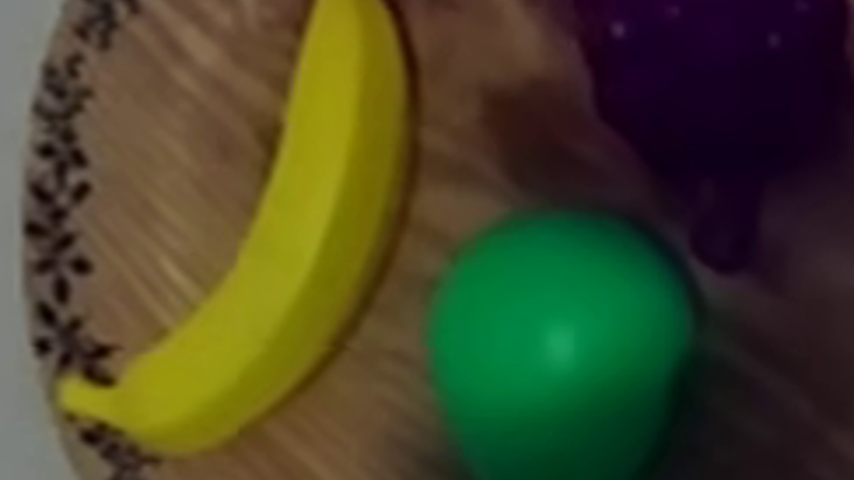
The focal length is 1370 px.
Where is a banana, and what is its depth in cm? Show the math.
Position in the image: (236, 359)
Endpoints: (145, 443), (401, 54)
Size in pixels = √((401 - 145)² + (443 - 54)²) = 466 px
Actual size ≈ 12.3 cm
Depth = focal length × actual size / size in pixels = 1370 × 12.3 / 466 = 36.2 cm
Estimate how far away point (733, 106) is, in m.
0.292
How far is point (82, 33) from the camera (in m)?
0.391
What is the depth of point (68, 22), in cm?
39.2
